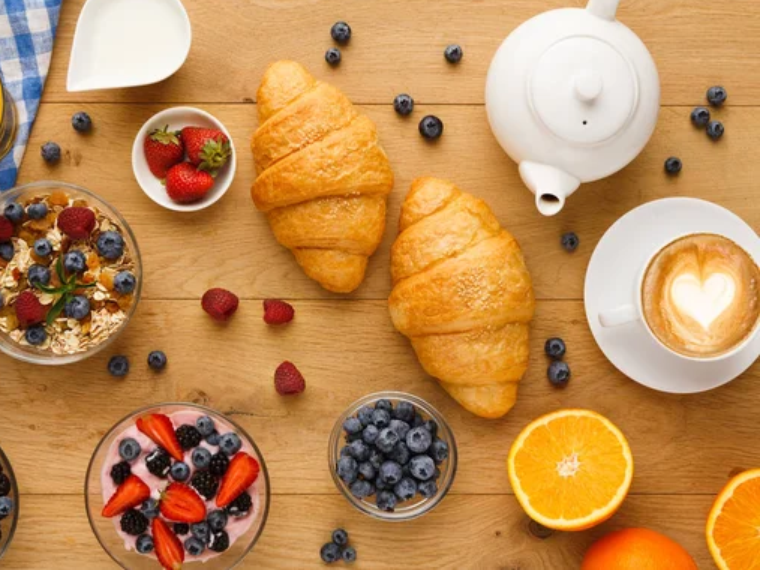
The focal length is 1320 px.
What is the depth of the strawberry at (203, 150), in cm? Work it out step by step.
Edges: (183, 150), (231, 150)
Physical size ≈ 3.1 cm
Size in the image = 231 − 183 = 48 px
Distance from the camera = focal length × physical size ÷ size in the image = 1320 × 3.1 ÷ 48 = 85.2 cm
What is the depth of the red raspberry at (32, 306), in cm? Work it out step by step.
Edges: (27, 290), (27, 327)
Physical size ≈ 2.3 cm
Size in the image = 327 − 290 = 37 px
Distance from the camera = focal length × physical size ÷ size in the image = 1320 × 2.3 ÷ 37 = 82.1 cm
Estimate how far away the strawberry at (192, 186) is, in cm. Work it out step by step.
Edges: (164, 183), (214, 183)
Physical size ≈ 3.2 cm
Size in the image = 214 − 164 = 50 px
Distance from the camera = focal length × physical size ÷ size in the image = 1320 × 3.2 ÷ 50 = 84.5 cm
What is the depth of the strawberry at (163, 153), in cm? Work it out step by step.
Edges: (163, 127), (162, 180)
Physical size ≈ 3.4 cm
Size in the image = √((163 − 162)² + (180 − 127)²) = 53 px
Distance from the camera = focal length × physical size ÷ size in the image = 1320 × 3.4 ÷ 53 = 84.7 cm
